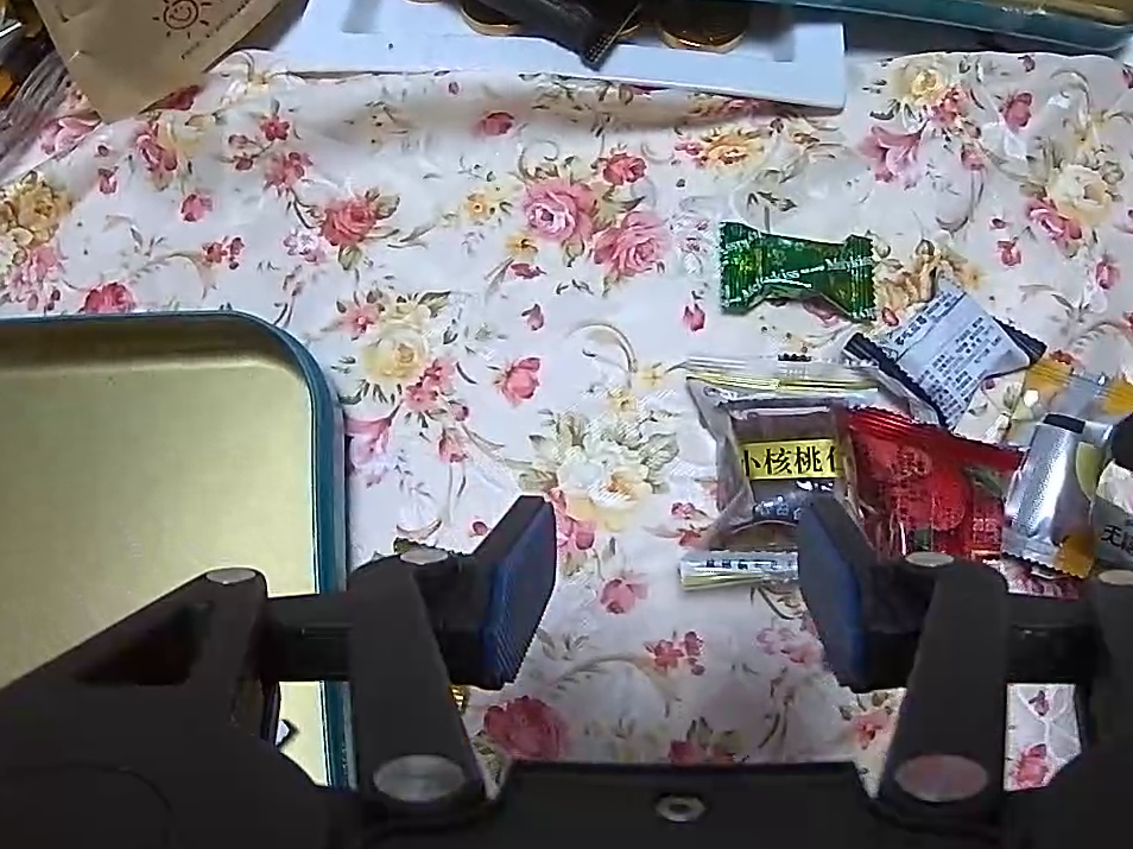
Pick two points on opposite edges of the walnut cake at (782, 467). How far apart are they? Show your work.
Real size ≈ 7.2 cm
Endpoints: (779, 581), (785, 363)
Apparent size = sqrt((785 - 779)^2 + (581 - 363)^2) = 218 px
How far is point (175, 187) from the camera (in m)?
0.31
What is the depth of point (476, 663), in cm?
9.6
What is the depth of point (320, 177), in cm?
32.3
